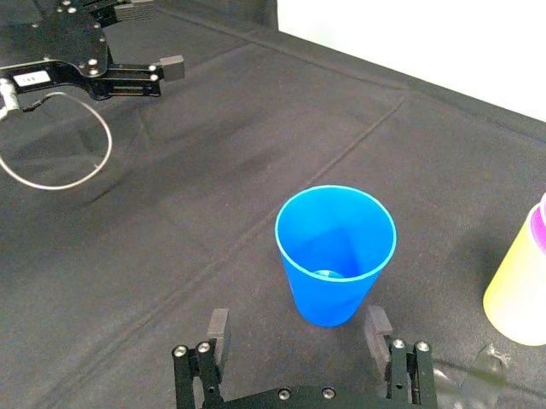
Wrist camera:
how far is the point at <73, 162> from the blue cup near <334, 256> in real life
29.2 centimeters

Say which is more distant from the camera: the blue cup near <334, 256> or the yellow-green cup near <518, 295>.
The blue cup

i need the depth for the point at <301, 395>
12.0 centimeters

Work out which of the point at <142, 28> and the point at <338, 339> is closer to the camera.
The point at <338, 339>

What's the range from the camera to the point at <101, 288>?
25.7 centimeters

